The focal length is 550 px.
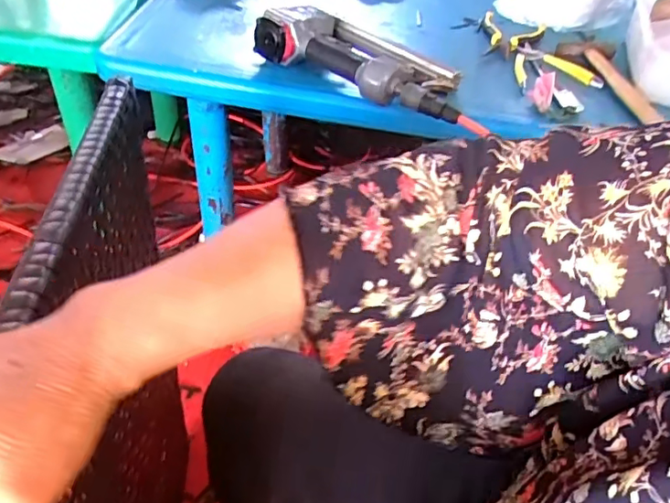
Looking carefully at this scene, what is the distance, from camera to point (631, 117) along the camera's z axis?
0.834 meters

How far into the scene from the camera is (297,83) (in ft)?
2.409

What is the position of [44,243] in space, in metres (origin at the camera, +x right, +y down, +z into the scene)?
(-0.158, -0.004, 0.299)

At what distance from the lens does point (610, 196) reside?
0.222m

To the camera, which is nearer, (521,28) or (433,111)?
(433,111)

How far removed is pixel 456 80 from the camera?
0.727 metres

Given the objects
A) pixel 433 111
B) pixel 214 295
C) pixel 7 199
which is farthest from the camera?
pixel 7 199

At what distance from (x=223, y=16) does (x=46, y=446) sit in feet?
2.672

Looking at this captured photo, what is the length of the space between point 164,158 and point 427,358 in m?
1.368

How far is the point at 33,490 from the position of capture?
0.545 feet

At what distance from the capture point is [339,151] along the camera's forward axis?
1.485 m

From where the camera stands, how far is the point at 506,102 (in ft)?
2.421

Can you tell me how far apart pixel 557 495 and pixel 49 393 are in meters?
0.211

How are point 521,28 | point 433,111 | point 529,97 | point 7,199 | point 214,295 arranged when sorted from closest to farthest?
point 214,295 → point 433,111 → point 529,97 → point 521,28 → point 7,199

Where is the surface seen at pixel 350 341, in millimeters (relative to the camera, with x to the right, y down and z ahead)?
(8, 47, 289)

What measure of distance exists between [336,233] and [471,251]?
7.0 centimetres

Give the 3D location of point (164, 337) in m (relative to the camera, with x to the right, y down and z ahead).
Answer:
(-0.065, 0.033, 0.210)

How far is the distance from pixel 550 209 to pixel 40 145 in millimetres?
1500

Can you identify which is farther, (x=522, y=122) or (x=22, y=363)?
(x=522, y=122)

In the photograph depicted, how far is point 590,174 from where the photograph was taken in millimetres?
230

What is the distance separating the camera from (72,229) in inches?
12.38

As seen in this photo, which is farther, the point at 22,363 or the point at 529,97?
the point at 529,97

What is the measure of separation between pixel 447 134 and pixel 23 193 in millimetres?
1027
